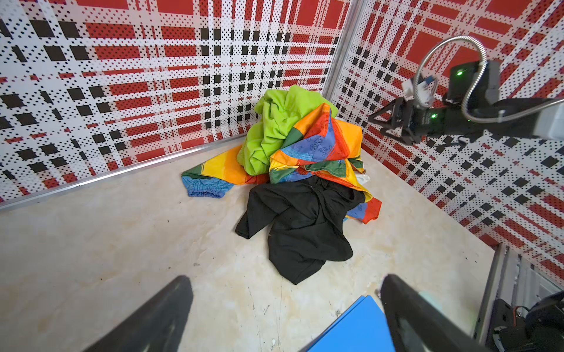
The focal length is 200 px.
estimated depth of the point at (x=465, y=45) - 50.2cm
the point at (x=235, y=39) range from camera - 50.3cm
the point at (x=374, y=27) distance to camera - 64.6cm
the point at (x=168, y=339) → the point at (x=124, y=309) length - 34.2cm
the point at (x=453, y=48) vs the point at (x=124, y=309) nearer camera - The point at (x=124, y=309)
